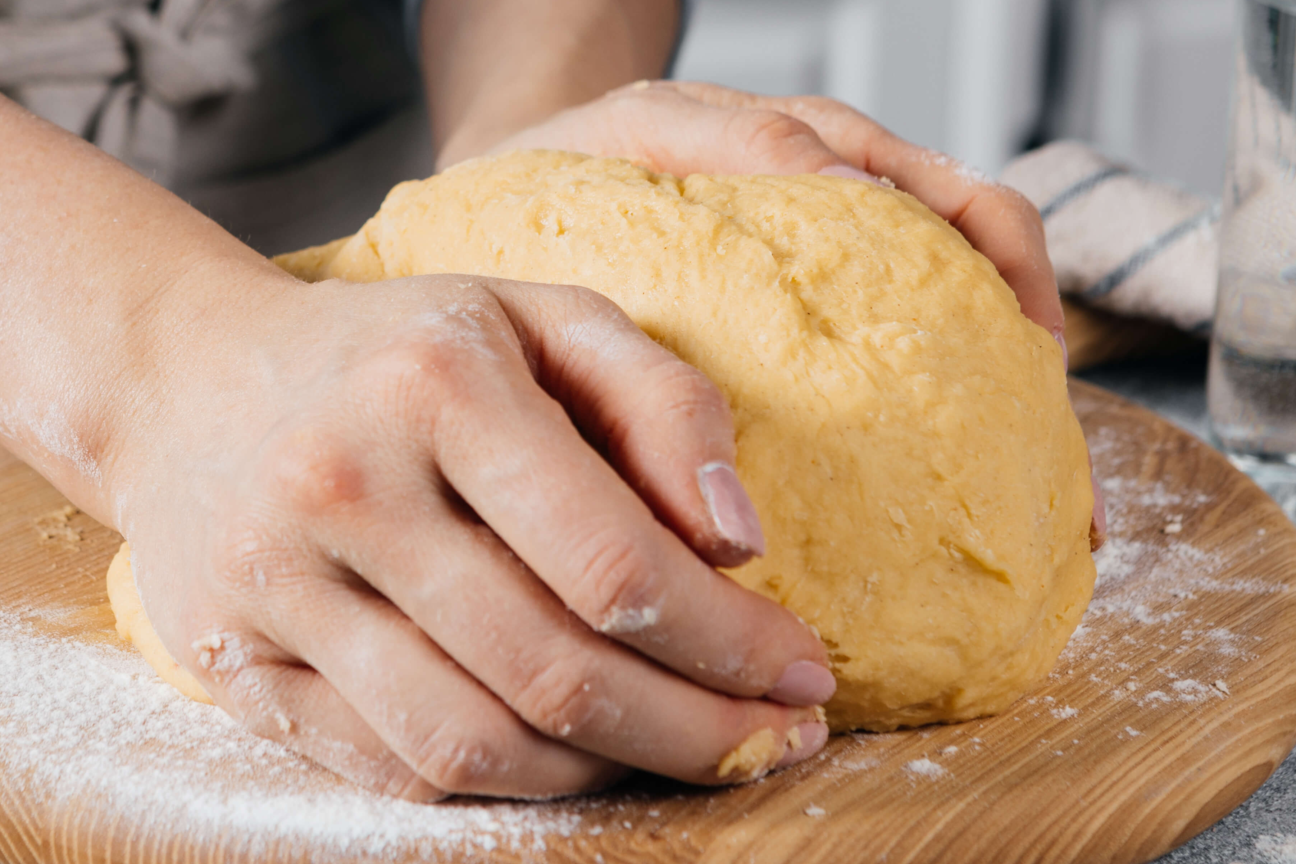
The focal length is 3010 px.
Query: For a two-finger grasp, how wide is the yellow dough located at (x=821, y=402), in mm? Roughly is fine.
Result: Maybe 187 millimetres.
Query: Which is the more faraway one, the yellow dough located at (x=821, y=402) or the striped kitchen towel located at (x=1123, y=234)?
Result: I think the striped kitchen towel.
